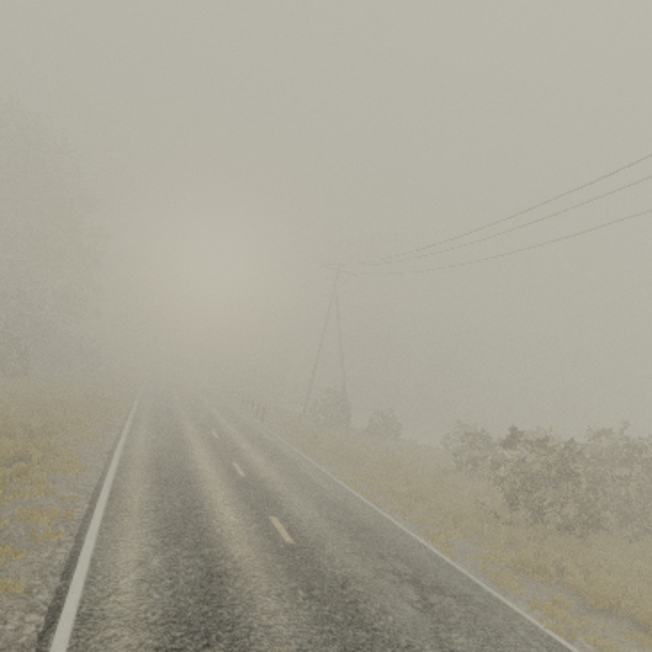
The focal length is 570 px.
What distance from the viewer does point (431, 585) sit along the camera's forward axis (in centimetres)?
970

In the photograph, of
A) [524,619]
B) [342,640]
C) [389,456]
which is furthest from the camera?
[389,456]

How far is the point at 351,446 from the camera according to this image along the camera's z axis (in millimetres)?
27684

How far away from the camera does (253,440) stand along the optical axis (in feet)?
79.5

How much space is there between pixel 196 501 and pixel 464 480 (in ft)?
46.5

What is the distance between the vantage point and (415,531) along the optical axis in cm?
1427

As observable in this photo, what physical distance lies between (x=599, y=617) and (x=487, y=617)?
10.5 feet

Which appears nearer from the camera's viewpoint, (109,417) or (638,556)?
(638,556)

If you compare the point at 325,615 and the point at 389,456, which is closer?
the point at 325,615

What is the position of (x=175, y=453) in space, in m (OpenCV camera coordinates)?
(-4.92, 4.24, 17.78)

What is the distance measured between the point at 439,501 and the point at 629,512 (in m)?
5.90

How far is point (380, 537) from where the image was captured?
12.3 metres

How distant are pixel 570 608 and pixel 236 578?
6745 mm

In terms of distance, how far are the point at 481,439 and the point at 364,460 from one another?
529cm

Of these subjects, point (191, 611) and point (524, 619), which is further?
point (524, 619)

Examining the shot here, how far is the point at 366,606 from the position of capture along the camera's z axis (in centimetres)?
801

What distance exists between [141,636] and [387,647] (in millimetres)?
3065

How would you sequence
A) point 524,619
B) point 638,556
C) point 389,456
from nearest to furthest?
point 524,619
point 638,556
point 389,456

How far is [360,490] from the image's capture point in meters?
17.8

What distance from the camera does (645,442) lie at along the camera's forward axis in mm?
18792
